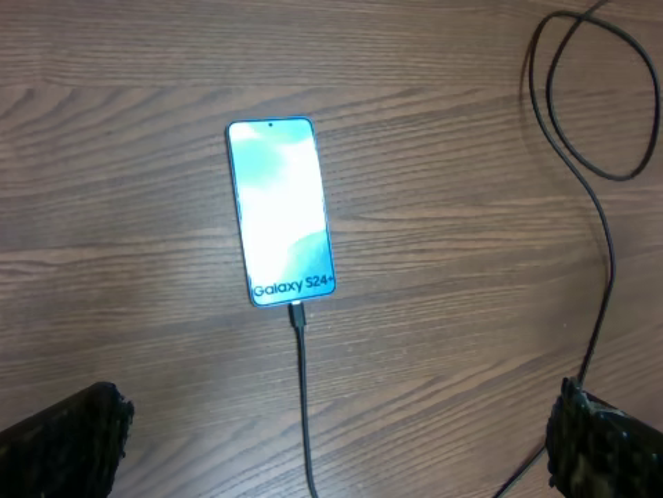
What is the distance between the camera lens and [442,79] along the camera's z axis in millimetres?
449

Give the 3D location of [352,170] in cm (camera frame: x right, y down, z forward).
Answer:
(2.0, -7.2, 41.6)

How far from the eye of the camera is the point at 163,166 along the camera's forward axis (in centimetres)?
36.8

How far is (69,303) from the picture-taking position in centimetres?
34.3

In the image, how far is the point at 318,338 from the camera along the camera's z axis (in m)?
0.400

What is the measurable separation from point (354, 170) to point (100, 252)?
224 mm

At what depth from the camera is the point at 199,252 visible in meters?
0.373

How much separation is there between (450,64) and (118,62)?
1.014 feet

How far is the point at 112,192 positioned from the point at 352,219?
20.1cm

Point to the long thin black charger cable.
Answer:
(304, 403)

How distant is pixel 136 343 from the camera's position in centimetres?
35.6

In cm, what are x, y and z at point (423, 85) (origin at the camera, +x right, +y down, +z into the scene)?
(9.1, -16.2, 44.2)

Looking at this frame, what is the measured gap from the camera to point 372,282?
16.42 inches

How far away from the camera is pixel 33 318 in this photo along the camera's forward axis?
0.336m

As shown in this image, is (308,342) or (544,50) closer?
(308,342)

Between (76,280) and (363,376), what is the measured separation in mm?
251

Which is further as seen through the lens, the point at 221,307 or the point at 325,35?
the point at 325,35

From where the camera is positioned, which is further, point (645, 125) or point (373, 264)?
point (645, 125)
